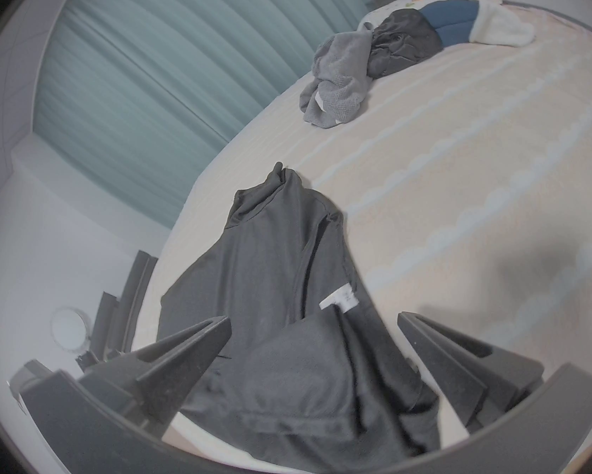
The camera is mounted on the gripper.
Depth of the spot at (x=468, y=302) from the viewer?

3.3 in

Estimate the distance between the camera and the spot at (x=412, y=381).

3.2 in

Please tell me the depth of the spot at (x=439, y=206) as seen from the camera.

4.7 in

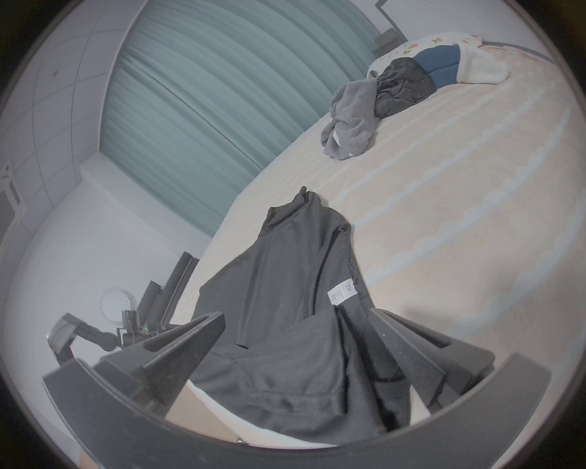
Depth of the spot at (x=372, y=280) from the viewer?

5.7 in

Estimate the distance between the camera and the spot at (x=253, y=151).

59.9 in

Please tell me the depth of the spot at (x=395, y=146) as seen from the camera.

8.8 in

